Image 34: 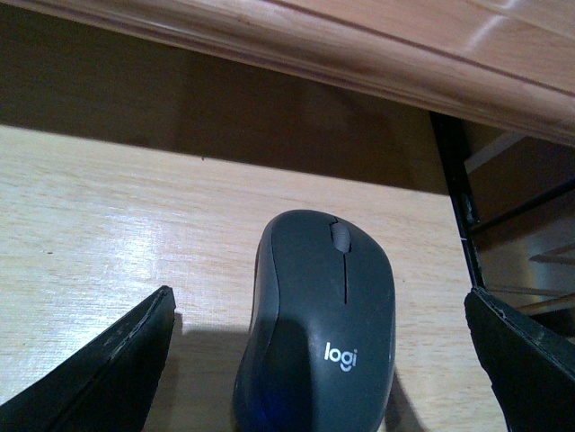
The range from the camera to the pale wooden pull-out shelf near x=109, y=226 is 14 centimeters.
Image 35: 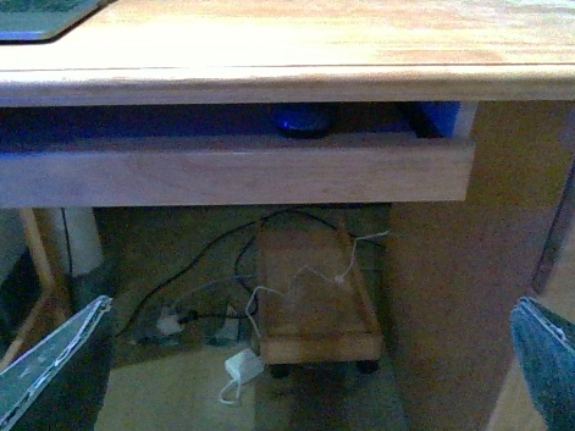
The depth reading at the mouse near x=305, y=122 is 36 centimeters.
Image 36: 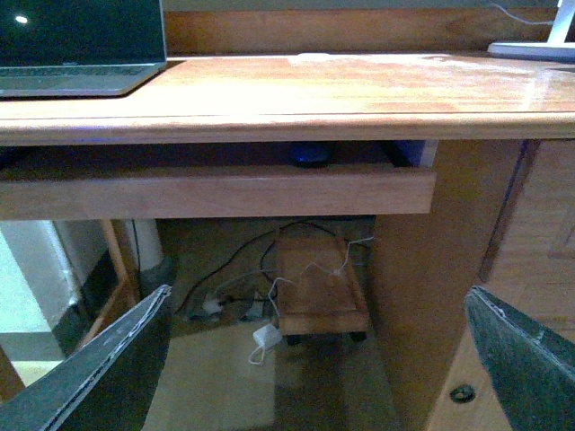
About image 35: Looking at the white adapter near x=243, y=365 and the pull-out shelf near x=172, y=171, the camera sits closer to the pull-out shelf.
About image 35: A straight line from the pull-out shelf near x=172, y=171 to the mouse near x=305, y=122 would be 10 centimeters long.
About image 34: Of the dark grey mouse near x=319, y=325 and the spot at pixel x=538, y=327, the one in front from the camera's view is the spot at pixel x=538, y=327.
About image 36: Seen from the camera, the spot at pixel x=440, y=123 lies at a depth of 33 centimeters.
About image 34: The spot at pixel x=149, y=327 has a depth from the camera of 8 centimeters.
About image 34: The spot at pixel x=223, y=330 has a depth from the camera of 14 centimeters.
